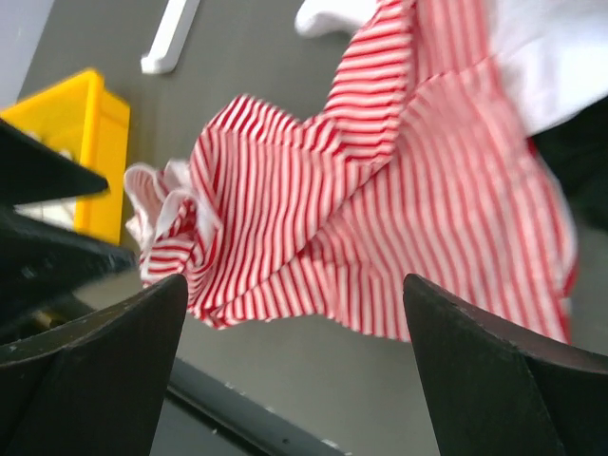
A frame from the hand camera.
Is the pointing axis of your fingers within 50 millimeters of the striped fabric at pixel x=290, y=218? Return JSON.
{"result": false}
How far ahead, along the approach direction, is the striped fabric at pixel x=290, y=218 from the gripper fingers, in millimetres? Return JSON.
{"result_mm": 102}
